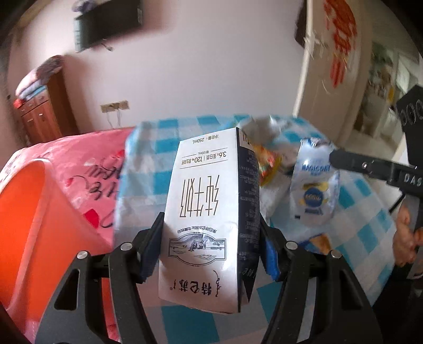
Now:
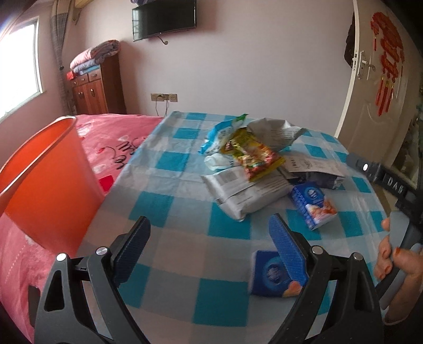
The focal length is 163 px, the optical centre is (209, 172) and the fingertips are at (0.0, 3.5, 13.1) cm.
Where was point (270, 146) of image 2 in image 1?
[263, 145]
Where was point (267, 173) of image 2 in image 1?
[272, 174]
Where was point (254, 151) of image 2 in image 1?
[255, 155]
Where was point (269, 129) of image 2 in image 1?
[257, 128]
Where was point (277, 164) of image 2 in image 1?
[278, 163]
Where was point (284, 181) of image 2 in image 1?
[284, 176]
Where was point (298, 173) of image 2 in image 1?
[291, 165]
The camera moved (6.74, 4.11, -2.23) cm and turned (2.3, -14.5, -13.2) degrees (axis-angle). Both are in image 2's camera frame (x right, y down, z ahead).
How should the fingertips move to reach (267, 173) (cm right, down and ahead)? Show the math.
Match in image 1: (272, 174)
Lens distortion: small
With the camera's turn undone = (272, 174) rotated by (-2.3, 14.5, 13.2) degrees = (322, 203)
Shift in x = 322 - 267 = 55 px
Pixels from centre = 322 - 209 = 113 px
Depth = (focal length * move right - pixels from centre * move ahead) / shift = (163 * 6.74 - 113 * (-2.23)) / 55 = (1098.62 - (-251.99)) / 55 = 1350.61 / 55 = 24.6 cm
Right of the camera: about 9.1 cm
Down from the camera: about 0.1 cm
Offset = (right, down, depth) - fingertips = (9.1, 0.1, 24.6) - (0.0, 3.5, 13.1) = (9.1, -3.4, 11.5) cm
Between the fingers? no
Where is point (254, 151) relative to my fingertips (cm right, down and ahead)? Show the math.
Match in image 1: (255, 155)
Lens distortion: small
With the camera's turn undone = (255, 155) rotated by (-2.3, 14.5, 13.2) degrees = (306, 177)
Shift in x = 306 - 254 = 52 px
Pixels from centre = 306 - 209 = 97 px
Depth = (focal length * move right - pixels from centre * move ahead) / shift = (163 * 6.74 - 97 * (-2.23)) / 52 = (1098.62 - (-216.31)) / 52 = 1314.93 / 52 = 25.3 cm
Right of the camera: about 7.3 cm
Down from the camera: about -3.5 cm
Offset = (right, down, depth) - fingertips = (7.3, -3.5, 25.3) - (0.0, 3.5, 13.1) = (7.3, -7.0, 12.2) cm
Between the fingers? no
